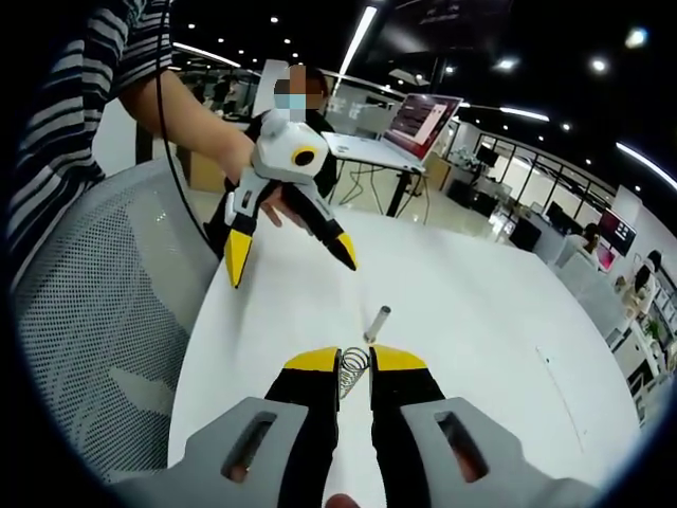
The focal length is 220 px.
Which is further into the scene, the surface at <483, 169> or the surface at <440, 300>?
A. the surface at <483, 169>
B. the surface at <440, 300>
A
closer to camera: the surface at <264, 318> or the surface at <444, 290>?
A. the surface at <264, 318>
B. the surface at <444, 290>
A
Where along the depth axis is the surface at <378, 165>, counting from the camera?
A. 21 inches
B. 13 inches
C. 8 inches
A
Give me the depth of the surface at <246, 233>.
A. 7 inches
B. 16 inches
A
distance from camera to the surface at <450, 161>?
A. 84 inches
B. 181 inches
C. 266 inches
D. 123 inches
B
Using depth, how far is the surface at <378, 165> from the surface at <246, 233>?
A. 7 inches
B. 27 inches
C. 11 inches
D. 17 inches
D
